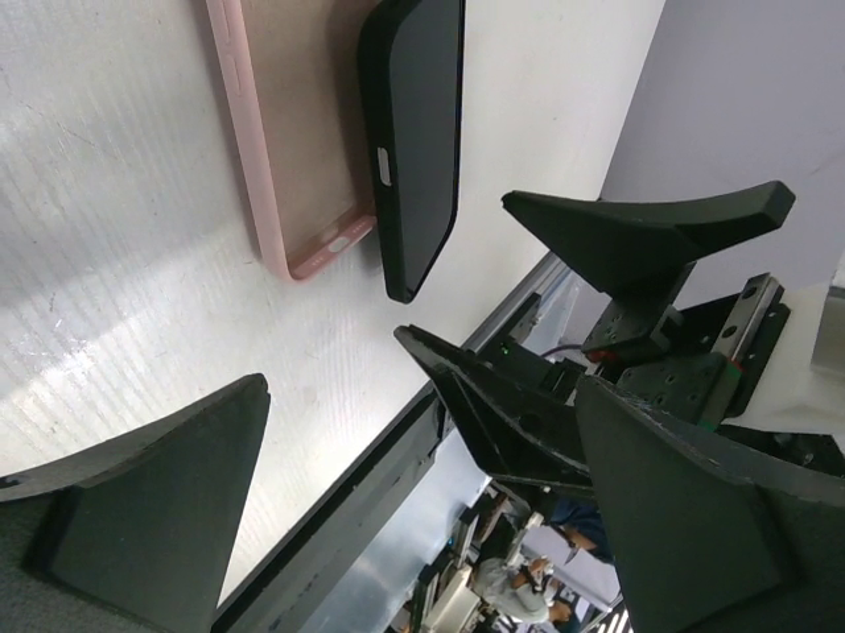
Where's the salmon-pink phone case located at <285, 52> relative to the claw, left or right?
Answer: left
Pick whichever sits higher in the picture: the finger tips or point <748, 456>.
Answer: In the picture, the finger tips appear higher than point <748, 456>.
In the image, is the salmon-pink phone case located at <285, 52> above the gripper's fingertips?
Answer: Yes.
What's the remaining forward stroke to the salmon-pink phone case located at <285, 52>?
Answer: 3.2in in the pointing direction.
